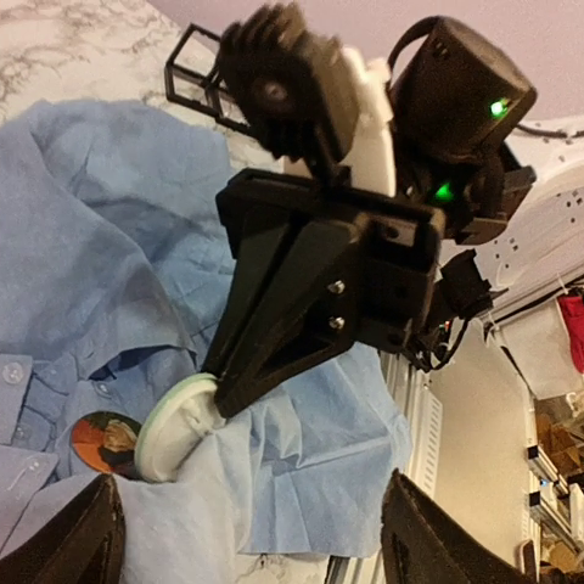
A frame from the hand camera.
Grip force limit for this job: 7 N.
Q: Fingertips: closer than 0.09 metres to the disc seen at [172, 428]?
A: yes
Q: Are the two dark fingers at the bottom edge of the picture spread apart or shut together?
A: Spread apart, so open
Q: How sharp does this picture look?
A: Slightly soft and grainy
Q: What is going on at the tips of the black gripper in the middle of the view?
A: It is pinching a pale, round, disc-like object above the blue fabric.
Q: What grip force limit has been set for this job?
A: 7 N
